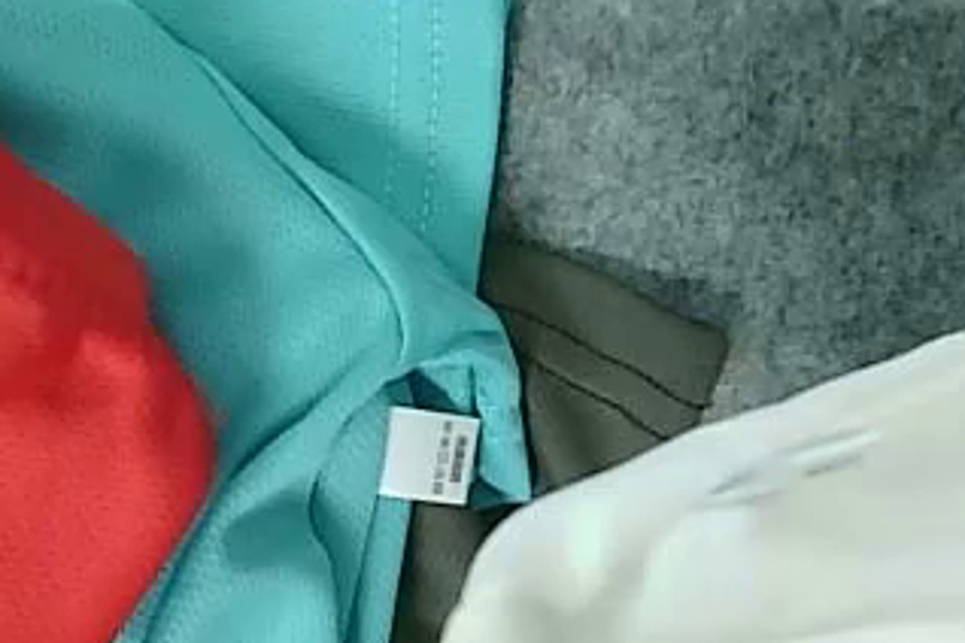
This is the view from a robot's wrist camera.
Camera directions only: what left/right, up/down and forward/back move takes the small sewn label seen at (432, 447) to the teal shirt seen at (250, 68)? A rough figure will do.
left by 3 centimetres, up by 6 centimetres, forward by 1 centimetre
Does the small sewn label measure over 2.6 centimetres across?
no
